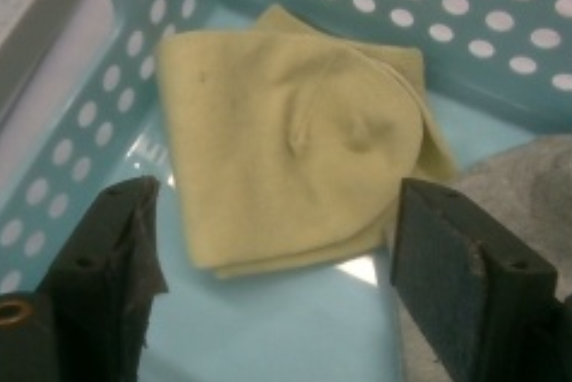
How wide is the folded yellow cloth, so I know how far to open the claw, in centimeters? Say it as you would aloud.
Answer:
Nine centimetres.
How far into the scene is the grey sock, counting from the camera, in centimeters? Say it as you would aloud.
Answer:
Fifteen centimetres.
